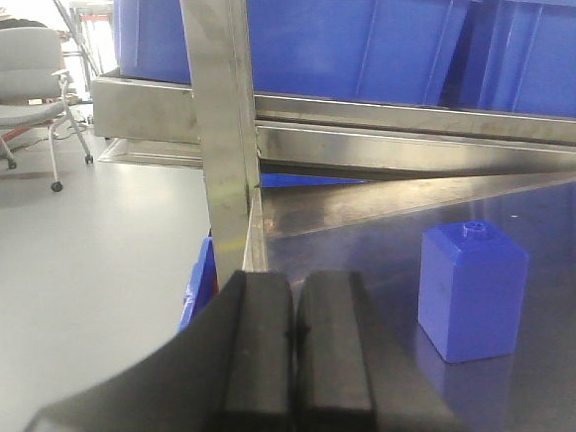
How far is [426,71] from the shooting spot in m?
0.670

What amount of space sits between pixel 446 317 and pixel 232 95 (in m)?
0.347

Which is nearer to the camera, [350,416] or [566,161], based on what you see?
[350,416]

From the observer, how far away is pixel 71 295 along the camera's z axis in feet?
5.699

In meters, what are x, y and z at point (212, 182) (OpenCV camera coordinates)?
(-0.088, -0.039, 0.571)

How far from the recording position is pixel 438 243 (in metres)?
0.295

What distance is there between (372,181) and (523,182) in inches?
6.59

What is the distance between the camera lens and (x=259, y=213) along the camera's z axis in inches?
19.51

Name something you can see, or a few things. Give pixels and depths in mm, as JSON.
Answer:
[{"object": "office chair", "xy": [24, 74], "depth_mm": 2699}]

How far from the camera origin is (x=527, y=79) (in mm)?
627

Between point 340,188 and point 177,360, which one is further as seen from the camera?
point 340,188

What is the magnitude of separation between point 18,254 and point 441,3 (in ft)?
6.496

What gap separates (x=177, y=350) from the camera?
83 mm

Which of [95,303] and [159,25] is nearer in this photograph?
[159,25]

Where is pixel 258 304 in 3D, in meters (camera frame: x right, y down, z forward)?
(-0.006, 0.018, 0.100)

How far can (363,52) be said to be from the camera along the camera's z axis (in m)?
0.644

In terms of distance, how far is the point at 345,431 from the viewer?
7.3 cm

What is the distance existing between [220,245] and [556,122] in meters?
0.448
